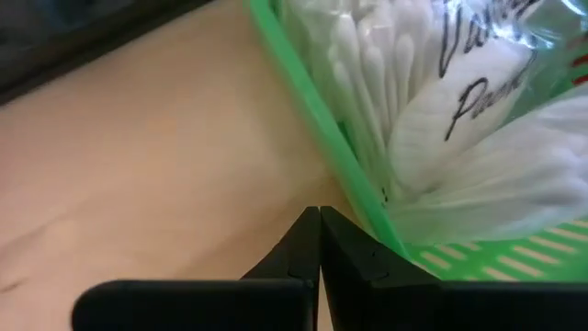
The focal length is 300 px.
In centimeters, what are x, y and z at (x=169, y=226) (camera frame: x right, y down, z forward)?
(-5.3, 2.4, 12.4)

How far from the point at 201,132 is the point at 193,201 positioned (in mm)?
30

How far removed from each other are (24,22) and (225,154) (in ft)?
0.284

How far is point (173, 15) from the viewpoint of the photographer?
0.427ft

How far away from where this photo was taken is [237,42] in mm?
134

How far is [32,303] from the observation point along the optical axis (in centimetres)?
11.7

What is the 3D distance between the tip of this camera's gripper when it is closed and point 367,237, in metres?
0.033

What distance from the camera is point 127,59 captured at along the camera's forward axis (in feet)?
0.418

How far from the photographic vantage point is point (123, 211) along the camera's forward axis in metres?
0.123

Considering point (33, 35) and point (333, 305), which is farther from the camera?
point (33, 35)

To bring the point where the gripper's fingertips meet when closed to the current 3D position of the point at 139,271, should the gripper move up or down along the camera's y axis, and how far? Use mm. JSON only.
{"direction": "down", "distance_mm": 23}

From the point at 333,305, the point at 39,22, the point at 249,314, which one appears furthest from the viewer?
the point at 39,22

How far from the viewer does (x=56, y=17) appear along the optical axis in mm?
110

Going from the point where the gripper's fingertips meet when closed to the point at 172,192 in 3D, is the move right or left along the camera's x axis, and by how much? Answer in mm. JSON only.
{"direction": "left", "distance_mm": 62}

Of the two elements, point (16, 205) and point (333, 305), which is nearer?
point (333, 305)

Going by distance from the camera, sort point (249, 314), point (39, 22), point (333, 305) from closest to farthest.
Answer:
point (249, 314) < point (333, 305) < point (39, 22)

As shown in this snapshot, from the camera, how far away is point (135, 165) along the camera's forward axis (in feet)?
0.408

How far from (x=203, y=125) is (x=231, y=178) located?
0.087 feet

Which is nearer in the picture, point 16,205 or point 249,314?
point 249,314

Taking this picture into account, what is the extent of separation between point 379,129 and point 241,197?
6.7 centimetres

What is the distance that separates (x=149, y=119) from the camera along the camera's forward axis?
0.126 m

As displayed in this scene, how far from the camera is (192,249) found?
124 millimetres

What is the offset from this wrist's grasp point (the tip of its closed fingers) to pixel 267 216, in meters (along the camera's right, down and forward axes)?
(-0.022, 0.002, 0.021)

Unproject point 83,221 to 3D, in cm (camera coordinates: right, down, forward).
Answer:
(-8.7, 2.2, 12.1)

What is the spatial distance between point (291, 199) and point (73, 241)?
0.298 ft

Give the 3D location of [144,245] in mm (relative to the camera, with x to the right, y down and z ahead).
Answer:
(-63, 32, 123)

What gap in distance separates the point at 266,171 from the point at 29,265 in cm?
10.2
